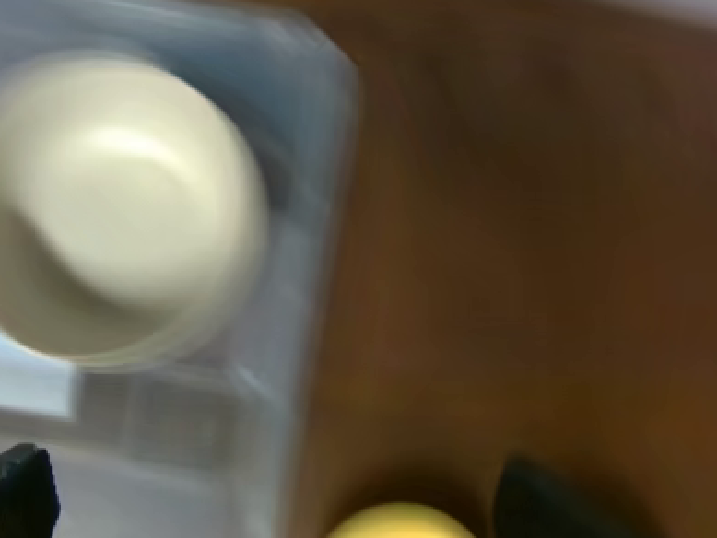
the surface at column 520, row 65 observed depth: 0.464 metres
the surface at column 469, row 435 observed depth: 0.426 metres
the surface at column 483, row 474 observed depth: 0.425 metres
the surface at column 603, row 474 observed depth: 0.442 metres
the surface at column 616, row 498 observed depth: 0.442 metres
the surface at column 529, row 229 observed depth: 0.451 metres
